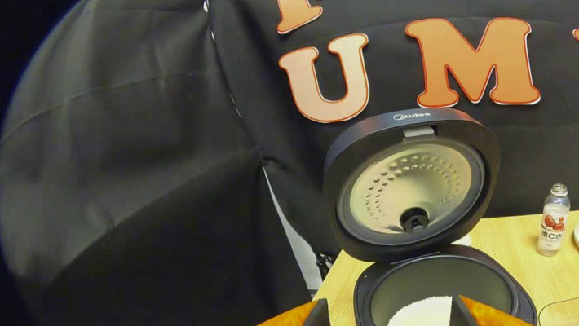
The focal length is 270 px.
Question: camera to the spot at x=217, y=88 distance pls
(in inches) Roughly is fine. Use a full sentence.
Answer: From the viewpoint of this photo, the spot at x=217, y=88 is 40 inches away.

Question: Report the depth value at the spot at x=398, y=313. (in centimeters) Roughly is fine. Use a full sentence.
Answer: The spot at x=398, y=313 appears at a camera distance of 33 centimeters.

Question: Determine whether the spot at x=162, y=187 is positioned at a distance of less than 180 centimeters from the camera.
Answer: yes

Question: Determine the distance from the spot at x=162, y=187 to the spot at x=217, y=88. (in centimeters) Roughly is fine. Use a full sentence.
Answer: Going straight from the spot at x=162, y=187 to the spot at x=217, y=88 covers 51 centimeters.

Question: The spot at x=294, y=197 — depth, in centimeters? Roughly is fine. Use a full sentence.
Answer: Measured from the camera, the spot at x=294, y=197 is 115 centimeters away.

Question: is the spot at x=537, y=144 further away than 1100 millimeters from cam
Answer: no

